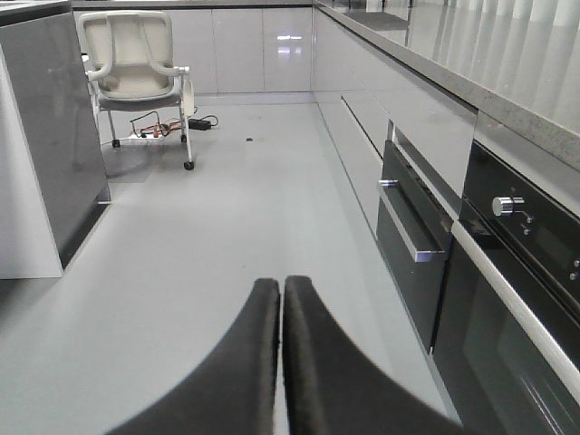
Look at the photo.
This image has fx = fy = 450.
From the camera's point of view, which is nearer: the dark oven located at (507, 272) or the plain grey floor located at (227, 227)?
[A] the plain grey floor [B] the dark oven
B
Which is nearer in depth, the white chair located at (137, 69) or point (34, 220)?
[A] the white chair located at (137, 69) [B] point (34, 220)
B
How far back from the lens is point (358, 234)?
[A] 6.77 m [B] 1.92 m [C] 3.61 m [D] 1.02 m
B
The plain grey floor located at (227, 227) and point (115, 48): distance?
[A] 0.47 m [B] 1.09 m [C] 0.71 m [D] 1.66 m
B
